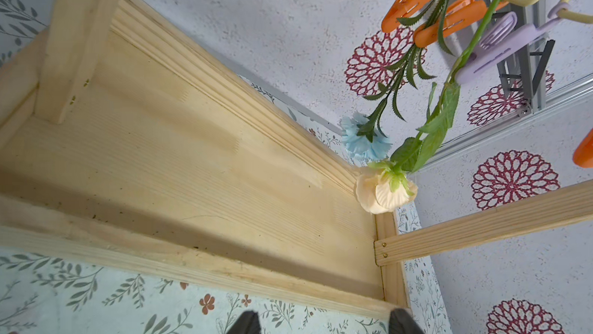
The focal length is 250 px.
Is the gripper to the left or right of the orange peg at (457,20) in the image?

left

which way do i move the gripper sideways to get away from the light blue carnation?

left

If the light blue carnation were picked up and set down at the lilac clothespin, which way would it have moved across the image: left or right?

right

Would a 10 cm advance along the gripper axis move the fingertips beyond the level of the lilac clothespin?

no

Suppose the lilac clothespin doesn't move. Would the light blue carnation have to travel farther from the camera or closer to the camera to reach it?

closer

Direction in the image for moving the light blue carnation to the lilac clothespin? Answer up or down.

up

Should the gripper move up or down in the image if it needs to get closer to the orange peg?

up

